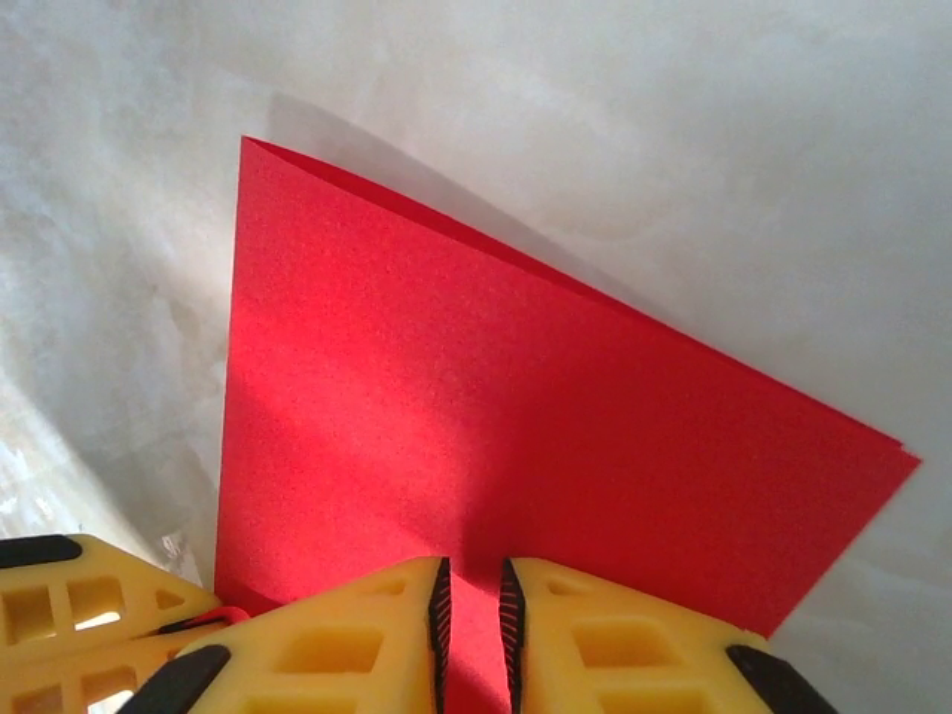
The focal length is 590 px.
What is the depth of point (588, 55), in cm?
6.6
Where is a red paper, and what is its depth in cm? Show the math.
Pixel: (438, 394)
Edges: (229, 356), (777, 625)
Size in the image = sqrt((777 - 229)^2 + (625 - 356)^2) = 610 px
Physical size ≈ 9.8 cm
Distance from the camera = focal length * physical size / size in the image = 590 * 9.8 / 610 = 9.5 cm
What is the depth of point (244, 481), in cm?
12.1
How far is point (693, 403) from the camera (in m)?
0.068
